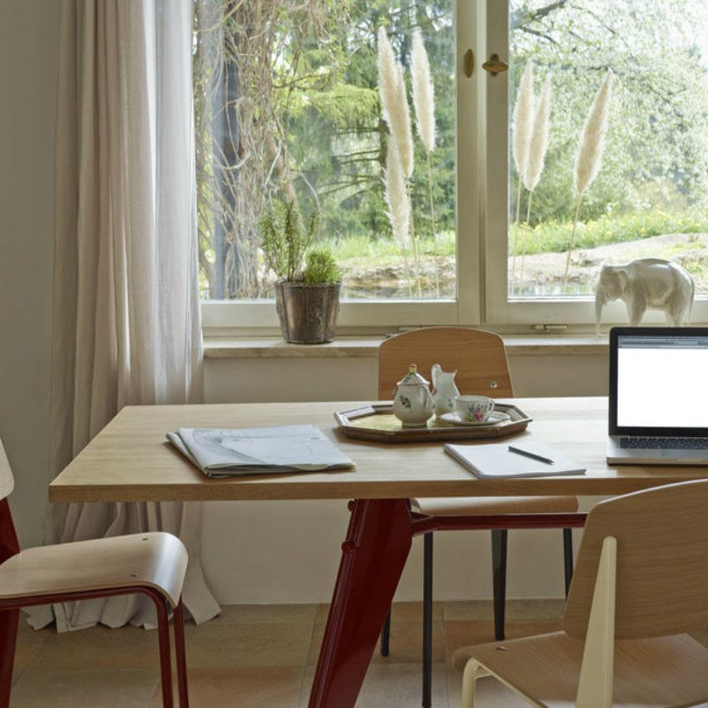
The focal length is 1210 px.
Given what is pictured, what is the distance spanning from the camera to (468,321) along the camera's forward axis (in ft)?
11.6

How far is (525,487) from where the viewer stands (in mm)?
2000

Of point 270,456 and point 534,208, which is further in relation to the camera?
point 534,208

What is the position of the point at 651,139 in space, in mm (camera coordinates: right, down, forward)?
(858, -618, 3478)

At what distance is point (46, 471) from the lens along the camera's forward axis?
3.42 metres

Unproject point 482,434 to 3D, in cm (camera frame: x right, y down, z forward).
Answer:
(25, 16, 232)

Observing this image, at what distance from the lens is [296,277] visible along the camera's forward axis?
3356 millimetres

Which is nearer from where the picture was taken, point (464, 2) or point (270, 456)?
point (270, 456)

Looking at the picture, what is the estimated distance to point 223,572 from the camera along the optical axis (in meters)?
3.42

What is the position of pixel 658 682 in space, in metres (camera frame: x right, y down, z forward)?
(0.45, 0.48, 1.77)

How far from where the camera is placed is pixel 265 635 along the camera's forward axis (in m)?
3.18

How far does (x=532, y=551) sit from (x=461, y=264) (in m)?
0.85

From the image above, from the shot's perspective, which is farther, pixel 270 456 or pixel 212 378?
pixel 212 378

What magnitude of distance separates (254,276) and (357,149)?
47 cm

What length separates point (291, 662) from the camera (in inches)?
118

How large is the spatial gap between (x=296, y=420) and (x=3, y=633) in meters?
0.73

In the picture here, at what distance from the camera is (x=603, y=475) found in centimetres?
204

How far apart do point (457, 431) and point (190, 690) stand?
1002 millimetres

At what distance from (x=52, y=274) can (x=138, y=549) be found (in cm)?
117

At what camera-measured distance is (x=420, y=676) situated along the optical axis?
9.49 feet

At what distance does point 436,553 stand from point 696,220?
1220 millimetres
